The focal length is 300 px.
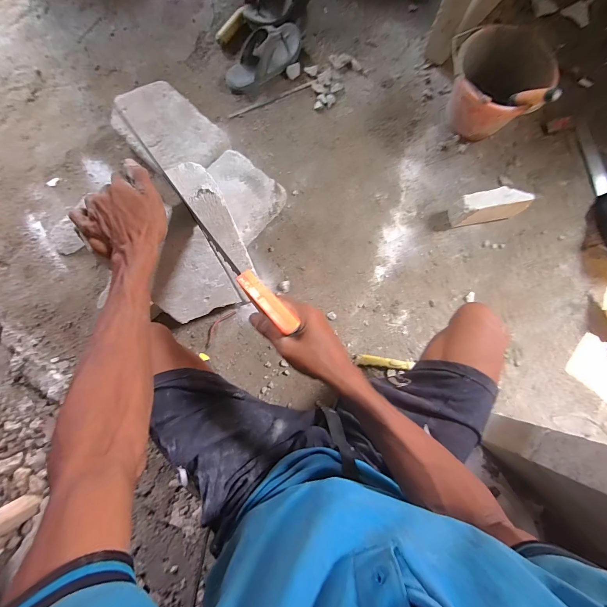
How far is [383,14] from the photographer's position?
1007mm

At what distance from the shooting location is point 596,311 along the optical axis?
2.671 feet

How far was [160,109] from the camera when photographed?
835 millimetres

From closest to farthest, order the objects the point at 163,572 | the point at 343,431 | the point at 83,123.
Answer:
the point at 343,431, the point at 163,572, the point at 83,123

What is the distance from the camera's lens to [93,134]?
91.1 centimetres

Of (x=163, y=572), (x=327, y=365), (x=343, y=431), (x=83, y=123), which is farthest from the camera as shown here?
(x=83, y=123)

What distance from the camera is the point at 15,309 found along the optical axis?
80.3 cm

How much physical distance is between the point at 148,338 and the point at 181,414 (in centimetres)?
19.3

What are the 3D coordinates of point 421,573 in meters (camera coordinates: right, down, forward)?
(0.079, 0.180, 0.201)

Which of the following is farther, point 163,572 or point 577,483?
point 163,572

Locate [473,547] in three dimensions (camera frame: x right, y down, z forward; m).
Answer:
(0.132, 0.189, 0.234)

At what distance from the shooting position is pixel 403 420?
1.168 ft

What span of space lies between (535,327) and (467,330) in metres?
0.42

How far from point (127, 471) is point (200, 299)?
41.5cm

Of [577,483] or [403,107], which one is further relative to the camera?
[403,107]

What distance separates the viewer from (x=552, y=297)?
2.701 ft

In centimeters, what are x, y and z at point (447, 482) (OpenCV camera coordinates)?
(16.0, 19.9, 33.5)

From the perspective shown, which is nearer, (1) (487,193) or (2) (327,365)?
(2) (327,365)

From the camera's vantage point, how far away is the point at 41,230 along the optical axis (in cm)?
84.9

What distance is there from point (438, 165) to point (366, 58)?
42.8 cm

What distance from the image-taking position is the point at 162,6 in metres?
1.02

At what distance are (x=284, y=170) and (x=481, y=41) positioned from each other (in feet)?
1.98

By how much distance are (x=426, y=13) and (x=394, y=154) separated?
0.54 meters
